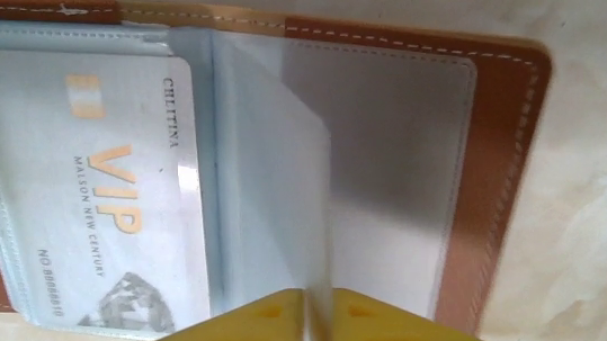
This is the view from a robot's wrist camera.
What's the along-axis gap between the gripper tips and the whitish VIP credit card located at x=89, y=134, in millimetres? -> 33 mm from the fingertips.
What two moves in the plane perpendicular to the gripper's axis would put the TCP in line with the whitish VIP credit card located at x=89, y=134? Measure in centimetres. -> Move 5.7 cm left and 2.6 cm up.
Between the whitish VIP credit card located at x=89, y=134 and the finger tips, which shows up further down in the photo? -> In the photo, the finger tips appear further down.
